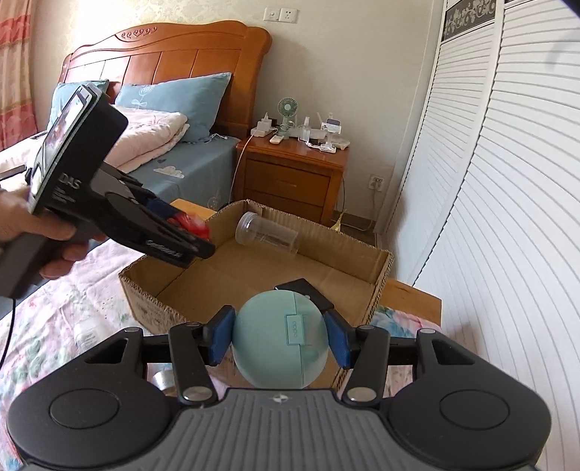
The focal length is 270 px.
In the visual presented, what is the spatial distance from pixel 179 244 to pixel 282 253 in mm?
258

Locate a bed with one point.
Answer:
(169, 157)

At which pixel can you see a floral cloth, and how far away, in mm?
(66,310), 280 mm

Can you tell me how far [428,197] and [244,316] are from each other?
986 mm

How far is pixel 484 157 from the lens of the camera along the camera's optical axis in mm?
495

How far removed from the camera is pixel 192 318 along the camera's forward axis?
0.992 ft

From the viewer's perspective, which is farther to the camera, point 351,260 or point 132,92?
point 132,92

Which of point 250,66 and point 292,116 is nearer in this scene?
point 250,66

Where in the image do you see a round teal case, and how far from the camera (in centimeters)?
(280, 340), 10.9 centimeters

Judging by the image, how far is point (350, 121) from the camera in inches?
53.70

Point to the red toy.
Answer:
(191, 223)

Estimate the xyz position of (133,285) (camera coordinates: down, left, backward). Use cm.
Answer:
(5.1, 16.1, -25.0)

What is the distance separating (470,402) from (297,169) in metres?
1.146

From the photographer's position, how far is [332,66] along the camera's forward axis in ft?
4.026

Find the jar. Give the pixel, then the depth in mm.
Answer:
(266, 235), 407 mm

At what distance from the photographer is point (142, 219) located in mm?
174

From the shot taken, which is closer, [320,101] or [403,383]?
[403,383]

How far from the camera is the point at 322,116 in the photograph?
1379 millimetres

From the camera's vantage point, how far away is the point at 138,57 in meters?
1.241

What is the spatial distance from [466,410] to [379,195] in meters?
1.594

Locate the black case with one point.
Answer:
(308, 291)

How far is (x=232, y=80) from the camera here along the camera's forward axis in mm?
1196

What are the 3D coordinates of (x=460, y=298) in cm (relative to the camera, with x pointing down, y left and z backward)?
(12.7, -35.7, -48.9)
